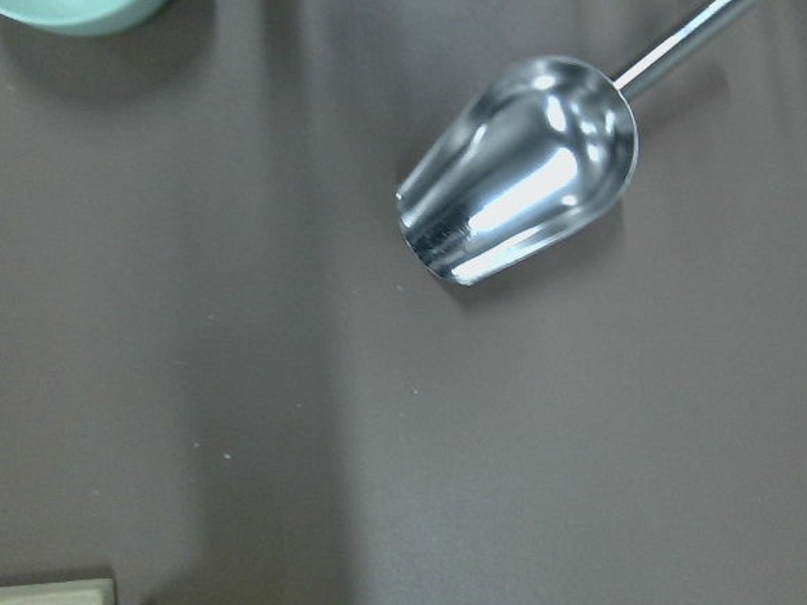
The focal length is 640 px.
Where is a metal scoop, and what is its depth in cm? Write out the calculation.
Position in the image: (534, 162)
Endpoints: (424, 261), (709, 1)
Size in pixels = √((709 − 424)² + (261 − 1)²) = 386 px
Real size ≈ 21.6 cm
Distance = focal length × real size ÷ size in pixels = 640 × 21.6 ÷ 386 = 35.8 cm
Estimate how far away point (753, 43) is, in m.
0.413
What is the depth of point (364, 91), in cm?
40.4
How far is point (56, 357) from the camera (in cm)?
38.4
